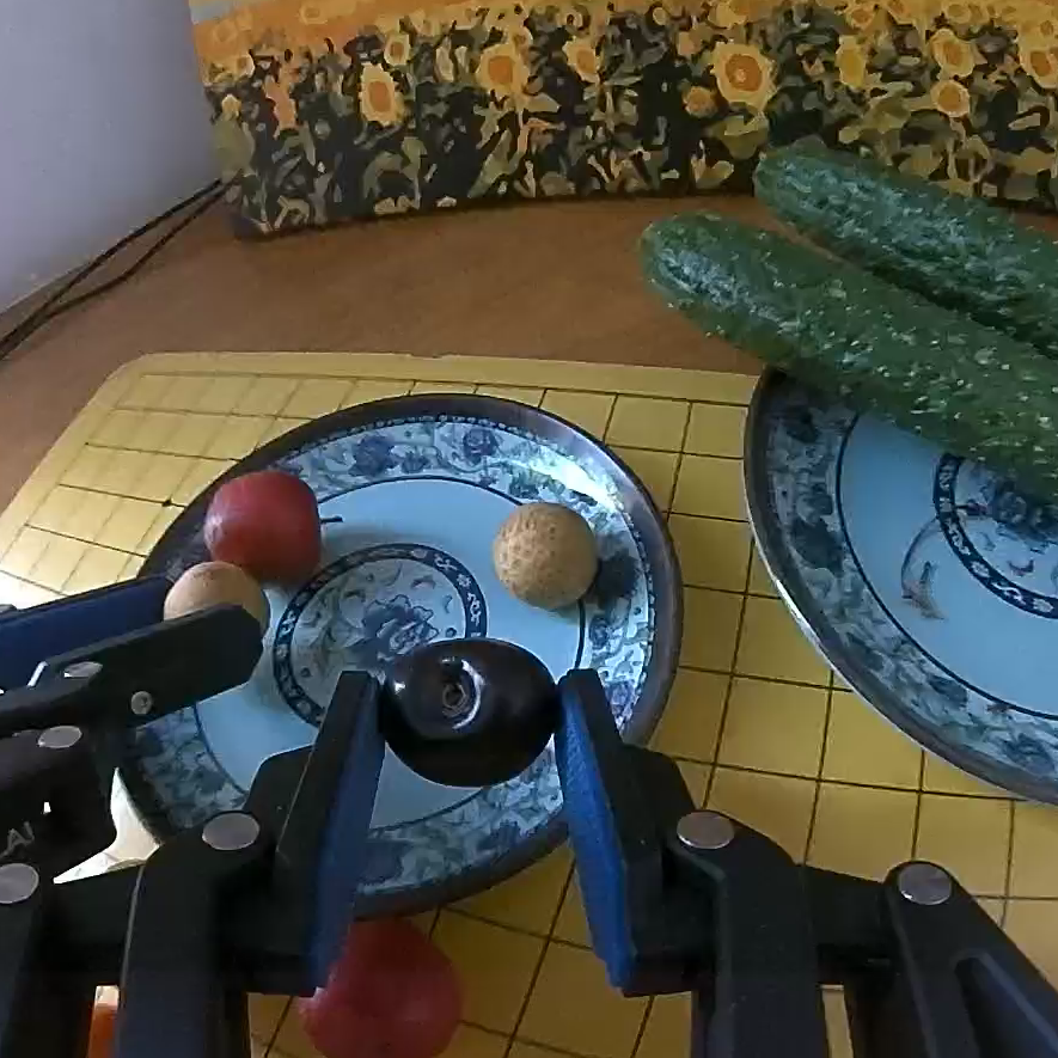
Camera's view: is leftward or rightward the way to push the tan round fruit at <546, 549> so it ends up touching the red fruit at <387, 1008>?
leftward
Would it be wrong to deny that the tan round fruit at <546, 549> is to the left of the red fruit at <387, 1008>, from the camera's perspective?
no
Would the blue-patterned plate at <1052, 662> have to move rightward in the picture to reach its centre?
no
In a camera frame with z pointing forward, is the z-offset from the red fruit at <387, 1008> to the tan round fruit at <546, 549> negative or positive?
positive
